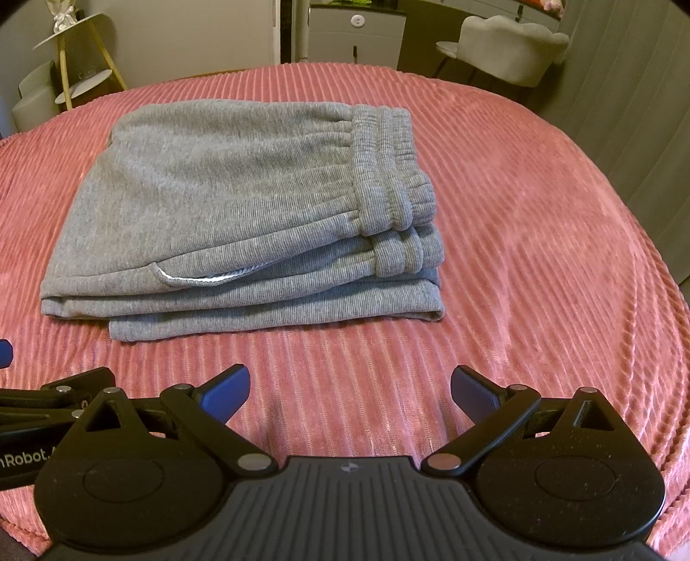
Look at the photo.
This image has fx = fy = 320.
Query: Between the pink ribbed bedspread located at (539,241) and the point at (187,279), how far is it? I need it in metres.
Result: Approx. 0.326 metres.
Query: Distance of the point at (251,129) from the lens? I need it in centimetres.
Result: Approx. 24.8 centimetres.
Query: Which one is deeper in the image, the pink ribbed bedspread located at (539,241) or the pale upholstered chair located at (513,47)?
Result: The pale upholstered chair.
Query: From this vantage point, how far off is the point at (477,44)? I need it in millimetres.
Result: Approx. 896 millimetres.
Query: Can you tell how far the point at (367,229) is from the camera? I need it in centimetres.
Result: Approx. 19.4 centimetres.
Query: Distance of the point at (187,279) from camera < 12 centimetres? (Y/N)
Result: N.
